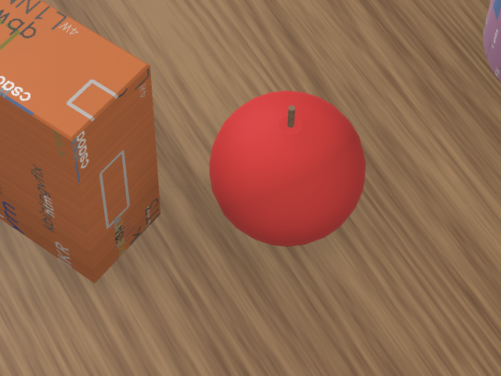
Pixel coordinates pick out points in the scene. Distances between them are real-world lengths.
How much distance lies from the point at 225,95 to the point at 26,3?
0.12m

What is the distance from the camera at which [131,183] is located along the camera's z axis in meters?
0.47

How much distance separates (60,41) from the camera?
0.44 metres

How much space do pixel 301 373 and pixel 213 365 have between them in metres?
0.03

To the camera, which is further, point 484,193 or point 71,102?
point 484,193

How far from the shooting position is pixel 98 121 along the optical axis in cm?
42.6

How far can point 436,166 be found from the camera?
530mm

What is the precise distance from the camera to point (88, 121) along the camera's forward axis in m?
0.42

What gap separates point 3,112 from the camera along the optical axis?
436 millimetres

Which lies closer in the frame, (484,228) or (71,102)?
(71,102)

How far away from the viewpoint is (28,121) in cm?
42.9

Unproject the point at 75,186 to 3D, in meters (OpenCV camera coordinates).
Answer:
(-0.060, 0.000, 0.442)

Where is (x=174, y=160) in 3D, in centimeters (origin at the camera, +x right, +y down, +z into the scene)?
(-3.1, -1.2, 52.9)

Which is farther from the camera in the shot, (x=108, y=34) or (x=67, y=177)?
(x=108, y=34)

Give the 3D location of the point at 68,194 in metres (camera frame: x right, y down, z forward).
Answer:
(-0.064, 0.002, 0.450)

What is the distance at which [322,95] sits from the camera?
21.65 inches

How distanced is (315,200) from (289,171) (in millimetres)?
15

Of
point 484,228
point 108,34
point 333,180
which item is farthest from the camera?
point 108,34

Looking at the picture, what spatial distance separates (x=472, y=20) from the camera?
576 mm

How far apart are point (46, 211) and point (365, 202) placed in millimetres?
130

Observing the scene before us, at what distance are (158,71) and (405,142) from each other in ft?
0.36

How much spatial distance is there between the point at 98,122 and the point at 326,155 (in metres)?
0.09

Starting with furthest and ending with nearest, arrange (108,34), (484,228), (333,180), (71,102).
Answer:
(108,34) → (484,228) → (333,180) → (71,102)
